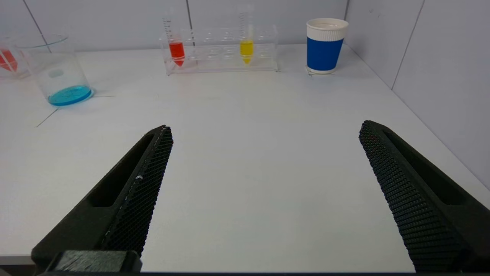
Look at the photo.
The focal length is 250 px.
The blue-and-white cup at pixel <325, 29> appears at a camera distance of 17.6 inches.
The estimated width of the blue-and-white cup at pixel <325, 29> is 2.5 inches.
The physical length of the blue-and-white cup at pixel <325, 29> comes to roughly 4.2 inches.
